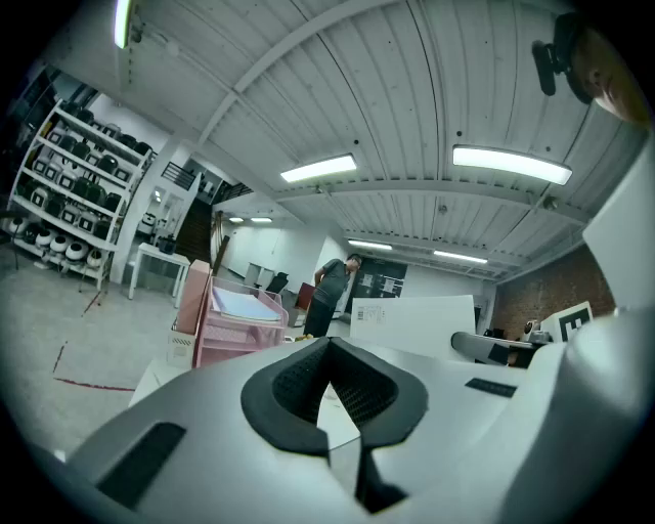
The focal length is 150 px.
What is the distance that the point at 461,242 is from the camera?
2814mm

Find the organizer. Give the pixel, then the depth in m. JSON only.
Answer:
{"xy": [241, 321], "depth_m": 0.379}

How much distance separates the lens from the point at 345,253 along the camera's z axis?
4.808 m

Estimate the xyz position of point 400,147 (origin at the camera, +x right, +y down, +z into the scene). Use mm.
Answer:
(845, -1341, 1476)

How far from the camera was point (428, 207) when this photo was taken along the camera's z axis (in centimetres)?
228.5

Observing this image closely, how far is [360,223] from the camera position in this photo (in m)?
3.801

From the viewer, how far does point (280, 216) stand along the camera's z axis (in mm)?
4832

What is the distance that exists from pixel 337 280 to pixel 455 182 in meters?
2.066

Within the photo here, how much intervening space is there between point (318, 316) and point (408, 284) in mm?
3671

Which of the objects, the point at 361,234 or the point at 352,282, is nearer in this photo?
the point at 361,234

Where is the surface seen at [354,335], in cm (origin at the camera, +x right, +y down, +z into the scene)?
(4.4, 12.6, 24.8)

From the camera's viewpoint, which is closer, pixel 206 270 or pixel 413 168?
pixel 206 270

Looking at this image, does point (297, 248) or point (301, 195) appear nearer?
point (301, 195)

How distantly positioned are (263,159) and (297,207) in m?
1.690

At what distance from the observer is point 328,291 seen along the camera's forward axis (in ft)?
6.380

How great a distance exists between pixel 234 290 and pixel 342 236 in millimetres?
4113

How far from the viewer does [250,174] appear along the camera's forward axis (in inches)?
111.24

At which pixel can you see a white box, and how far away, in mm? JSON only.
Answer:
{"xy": [416, 321], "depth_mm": 206}

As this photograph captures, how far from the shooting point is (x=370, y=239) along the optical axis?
13.291 feet
